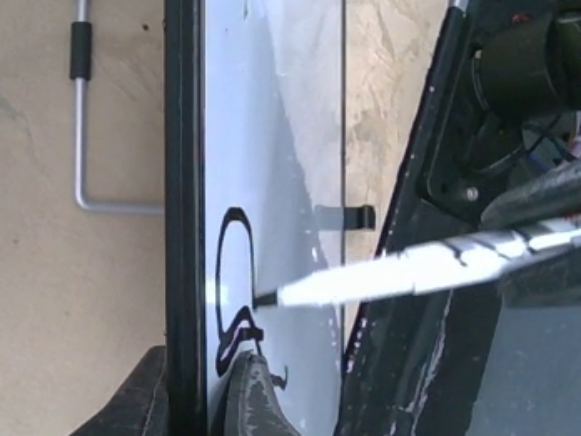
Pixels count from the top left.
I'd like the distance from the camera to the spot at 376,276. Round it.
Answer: Close to 15 centimeters.
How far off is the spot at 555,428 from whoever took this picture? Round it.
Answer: 53 centimeters, roughly.
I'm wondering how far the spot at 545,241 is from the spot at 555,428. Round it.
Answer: 44 centimeters
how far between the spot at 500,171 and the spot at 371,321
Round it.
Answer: My estimate is 14 centimeters.
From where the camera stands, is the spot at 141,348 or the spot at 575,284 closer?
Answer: The spot at 575,284 is the nearer one.
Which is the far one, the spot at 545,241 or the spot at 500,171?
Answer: The spot at 500,171 is further away.
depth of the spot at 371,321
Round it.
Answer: Its depth is about 44 centimeters.
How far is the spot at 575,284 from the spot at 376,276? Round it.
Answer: Approximately 4 centimeters.
